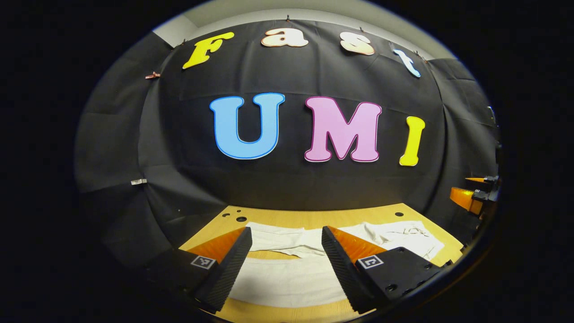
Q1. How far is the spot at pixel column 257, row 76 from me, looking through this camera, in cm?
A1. 48 cm

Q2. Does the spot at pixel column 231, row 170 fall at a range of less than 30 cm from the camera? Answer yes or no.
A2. no

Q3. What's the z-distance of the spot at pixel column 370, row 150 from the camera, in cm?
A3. 54 cm

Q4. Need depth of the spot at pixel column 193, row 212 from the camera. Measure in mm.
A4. 663 mm

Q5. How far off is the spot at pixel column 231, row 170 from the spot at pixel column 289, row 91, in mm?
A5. 462 mm

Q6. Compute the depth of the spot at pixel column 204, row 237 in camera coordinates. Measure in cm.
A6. 44 cm

